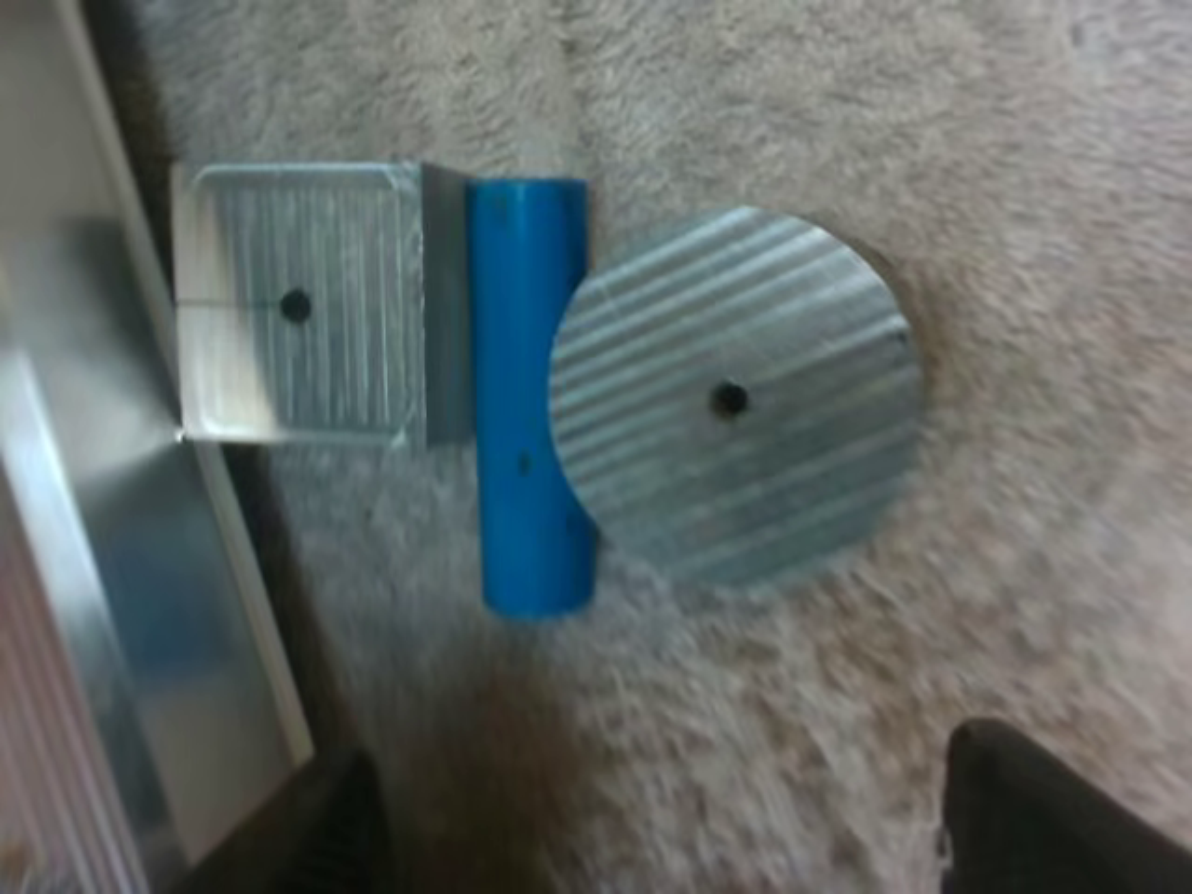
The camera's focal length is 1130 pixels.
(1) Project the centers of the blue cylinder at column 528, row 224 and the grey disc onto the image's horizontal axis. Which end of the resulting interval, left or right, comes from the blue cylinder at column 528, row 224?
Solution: left
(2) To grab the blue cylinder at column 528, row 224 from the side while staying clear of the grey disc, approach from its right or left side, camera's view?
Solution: left
